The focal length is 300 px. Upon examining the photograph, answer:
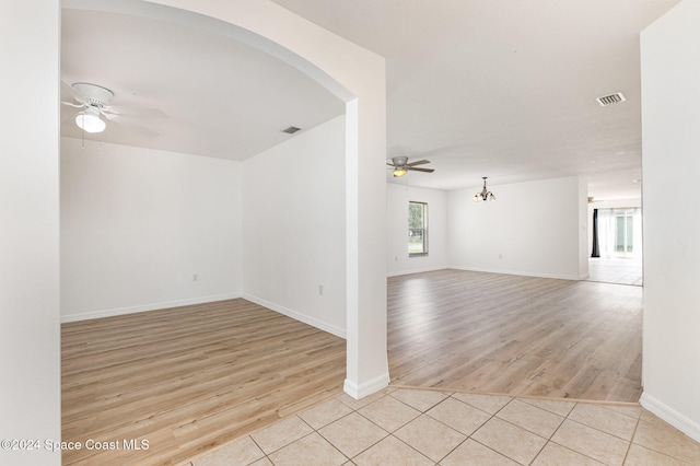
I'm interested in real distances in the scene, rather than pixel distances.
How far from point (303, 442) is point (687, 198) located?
272 centimetres

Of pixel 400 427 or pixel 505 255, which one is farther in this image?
pixel 505 255

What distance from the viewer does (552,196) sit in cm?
771

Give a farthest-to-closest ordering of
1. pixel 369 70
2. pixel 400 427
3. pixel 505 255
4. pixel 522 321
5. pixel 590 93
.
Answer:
pixel 505 255
pixel 522 321
pixel 590 93
pixel 369 70
pixel 400 427

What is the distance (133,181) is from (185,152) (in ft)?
2.93

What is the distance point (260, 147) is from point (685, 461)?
17.0ft

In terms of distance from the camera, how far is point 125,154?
462 cm

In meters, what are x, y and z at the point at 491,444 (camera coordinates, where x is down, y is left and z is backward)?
(1.23, -0.82, -1.72)

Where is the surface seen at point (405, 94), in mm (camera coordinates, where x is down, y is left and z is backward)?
(-1402, -560, -3016)

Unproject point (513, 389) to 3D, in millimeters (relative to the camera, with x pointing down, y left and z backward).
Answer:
(1232, -1284, -2336)

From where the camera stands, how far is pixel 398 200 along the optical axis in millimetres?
8477

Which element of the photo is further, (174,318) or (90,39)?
(174,318)

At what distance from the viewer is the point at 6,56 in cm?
114

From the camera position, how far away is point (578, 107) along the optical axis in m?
3.32

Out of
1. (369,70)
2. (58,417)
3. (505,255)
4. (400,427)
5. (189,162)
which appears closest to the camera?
(58,417)

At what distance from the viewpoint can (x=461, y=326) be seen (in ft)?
12.9

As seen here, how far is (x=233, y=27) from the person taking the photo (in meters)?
1.67

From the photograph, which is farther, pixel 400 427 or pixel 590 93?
pixel 590 93

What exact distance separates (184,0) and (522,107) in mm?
3327

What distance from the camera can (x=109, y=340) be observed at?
3.49m

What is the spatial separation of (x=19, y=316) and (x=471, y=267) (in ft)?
32.2

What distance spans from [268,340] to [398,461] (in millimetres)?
2223

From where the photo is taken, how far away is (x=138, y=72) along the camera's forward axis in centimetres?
249
